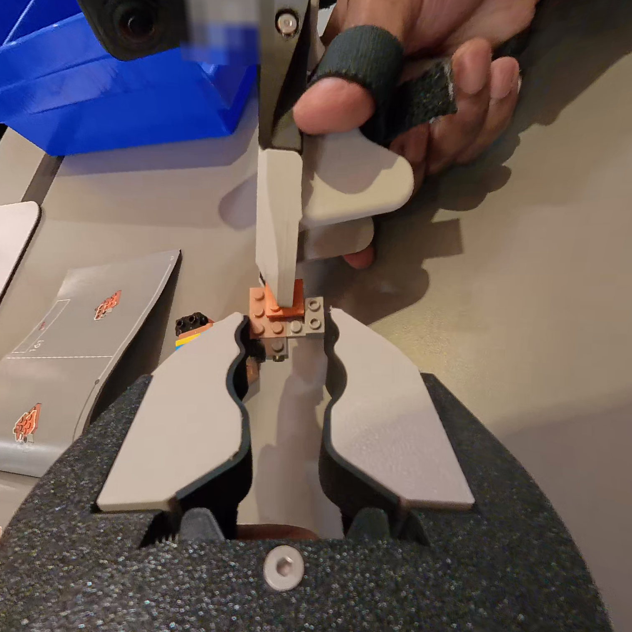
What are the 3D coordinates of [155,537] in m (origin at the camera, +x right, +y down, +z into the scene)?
(-0.030, 0.041, 0.056)

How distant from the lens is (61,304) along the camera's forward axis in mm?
262

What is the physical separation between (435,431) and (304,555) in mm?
42

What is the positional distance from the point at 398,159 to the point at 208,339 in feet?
0.325

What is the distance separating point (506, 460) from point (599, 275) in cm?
13.0

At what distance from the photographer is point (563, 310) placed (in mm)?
158

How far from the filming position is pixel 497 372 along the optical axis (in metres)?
0.156

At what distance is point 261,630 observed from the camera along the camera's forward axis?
40 millimetres

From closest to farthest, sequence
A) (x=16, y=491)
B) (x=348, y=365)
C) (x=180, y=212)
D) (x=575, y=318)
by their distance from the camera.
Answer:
(x=348, y=365)
(x=575, y=318)
(x=16, y=491)
(x=180, y=212)

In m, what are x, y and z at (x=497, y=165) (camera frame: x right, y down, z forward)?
(0.096, -0.080, 0.197)

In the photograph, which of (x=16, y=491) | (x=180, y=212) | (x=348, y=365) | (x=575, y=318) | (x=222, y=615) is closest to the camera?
(x=222, y=615)

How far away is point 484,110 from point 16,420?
298 millimetres

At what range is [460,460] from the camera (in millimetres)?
71

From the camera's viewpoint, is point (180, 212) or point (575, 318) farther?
point (180, 212)

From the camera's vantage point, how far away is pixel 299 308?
13.9 centimetres

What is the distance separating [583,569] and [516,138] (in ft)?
0.688

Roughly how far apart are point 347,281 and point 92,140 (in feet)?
1.056

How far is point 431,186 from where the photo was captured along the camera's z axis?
205 mm

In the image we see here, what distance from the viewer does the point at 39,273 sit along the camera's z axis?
12.01 inches

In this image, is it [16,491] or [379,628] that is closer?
[379,628]

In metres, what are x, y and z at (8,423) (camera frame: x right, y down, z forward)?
(-0.190, 0.067, 0.186)

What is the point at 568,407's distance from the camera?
14.3cm
